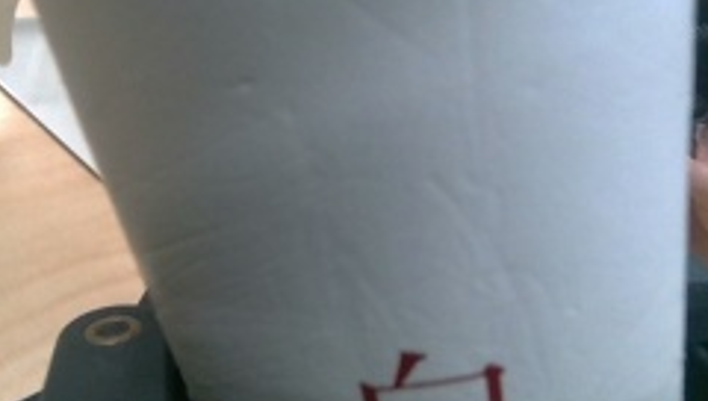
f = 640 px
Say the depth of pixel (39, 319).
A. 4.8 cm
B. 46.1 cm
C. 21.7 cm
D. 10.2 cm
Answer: C
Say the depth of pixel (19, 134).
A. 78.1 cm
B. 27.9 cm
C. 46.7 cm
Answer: B
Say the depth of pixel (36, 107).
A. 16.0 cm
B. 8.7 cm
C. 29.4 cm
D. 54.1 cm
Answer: C
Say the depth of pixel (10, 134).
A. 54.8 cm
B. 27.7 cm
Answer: B
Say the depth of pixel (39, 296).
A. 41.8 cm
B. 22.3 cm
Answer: B
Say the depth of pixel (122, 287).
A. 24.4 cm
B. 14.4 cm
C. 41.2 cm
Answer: A
